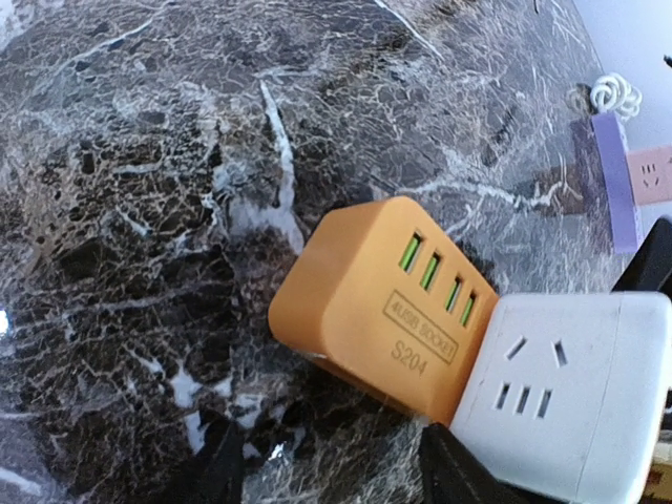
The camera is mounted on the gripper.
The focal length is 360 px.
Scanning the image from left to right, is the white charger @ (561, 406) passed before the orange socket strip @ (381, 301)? No
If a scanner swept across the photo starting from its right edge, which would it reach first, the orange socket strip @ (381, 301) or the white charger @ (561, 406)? The white charger
